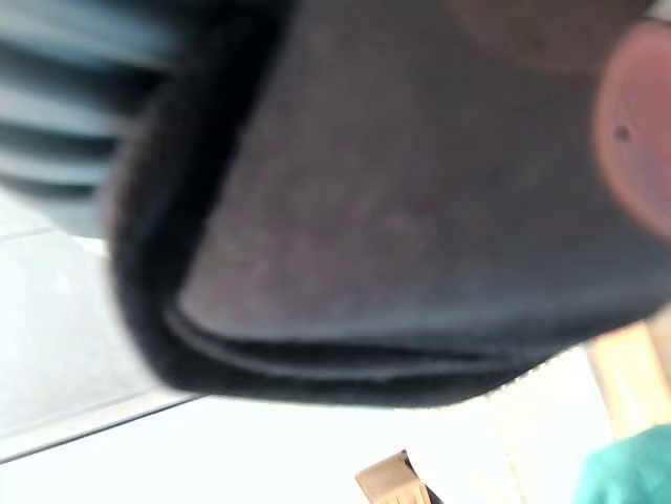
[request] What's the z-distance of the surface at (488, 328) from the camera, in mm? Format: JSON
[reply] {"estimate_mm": 64}
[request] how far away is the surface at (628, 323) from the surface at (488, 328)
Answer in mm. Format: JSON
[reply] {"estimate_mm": 31}
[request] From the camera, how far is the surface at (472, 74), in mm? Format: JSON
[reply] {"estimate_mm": 52}
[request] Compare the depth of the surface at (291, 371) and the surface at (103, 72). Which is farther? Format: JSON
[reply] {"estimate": "surface at (291, 371)"}
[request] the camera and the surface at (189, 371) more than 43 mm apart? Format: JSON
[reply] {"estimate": true}
